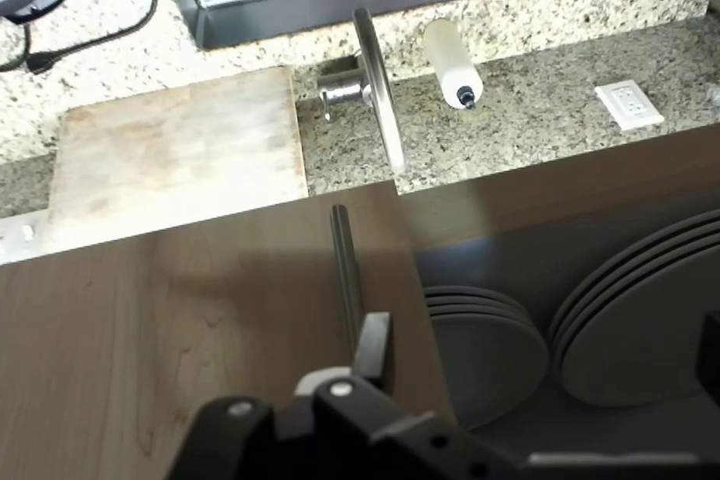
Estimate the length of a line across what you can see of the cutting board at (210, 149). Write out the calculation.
Real size ≈ 37.8 cm
Endpoints: (51, 183), (298, 131)
Size in pixels = sqrt((298 - 51)^2 + (183 - 131)^2) = 252 px
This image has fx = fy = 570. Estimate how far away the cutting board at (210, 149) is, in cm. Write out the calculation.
Distance from the camera = focal length * real size / size in pixels = 570 * 37.8 / 252 = 85.5 cm
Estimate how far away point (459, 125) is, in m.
0.945
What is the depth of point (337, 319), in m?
0.373
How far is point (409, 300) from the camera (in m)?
0.381
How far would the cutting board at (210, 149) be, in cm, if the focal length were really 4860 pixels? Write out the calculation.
Distance from the camera = focal length * real size / size in pixels = 4860 * 37.8 / 252 = 729.0 cm
